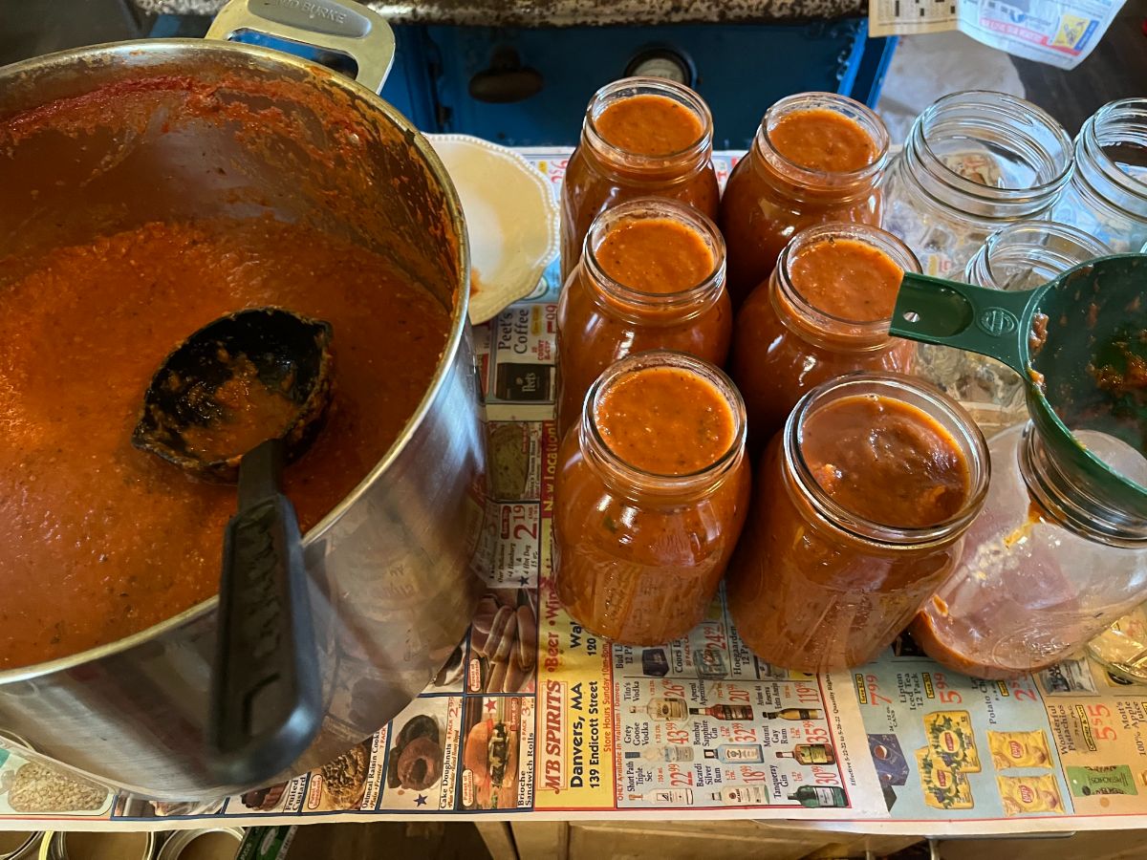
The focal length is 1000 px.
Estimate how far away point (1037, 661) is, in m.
0.609
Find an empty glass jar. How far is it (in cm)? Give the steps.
Position in the image: (1007, 271)
Opposite edges: (959, 397), (1050, 222)
Size in the image = √((1050 − 959)² + (397 − 222)²) = 197 px
Physical size ≈ 13.2 cm
Depth = focal length × physical size / size in the image = 1000 × 13.2 / 197 = 67.0 cm
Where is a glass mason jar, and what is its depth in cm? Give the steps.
Position in the image: (847, 552)
Opposite edges: (768, 663), (936, 392)
Size in the image = √((936 − 768)² + (663 − 392)²) = 319 px
Physical size ≈ 17.4 cm
Depth = focal length × physical size / size in the image = 1000 × 17.4 / 319 = 54.5 cm
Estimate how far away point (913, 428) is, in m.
0.546
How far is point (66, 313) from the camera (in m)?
0.729
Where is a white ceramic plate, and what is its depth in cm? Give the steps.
Position in the image: (500, 219)
Opposite edges: (480, 139), (516, 299)
Size in the image = √((516 − 480)² + (299 − 139)²) = 164 px
Physical size ≈ 13.3 cm
Depth = focal length × physical size / size in the image = 1000 × 13.3 / 164 = 81.1 cm
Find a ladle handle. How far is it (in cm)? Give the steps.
Position in the image: (264, 632)
Opposite edges: (257, 784), (264, 442)
Size in the image = √((264 − 257)² + (784 − 442)²) = 342 px
Physical size ≈ 12.8 cm
Depth = focal length × physical size / size in the image = 1000 × 12.8 / 342 = 37.4 cm
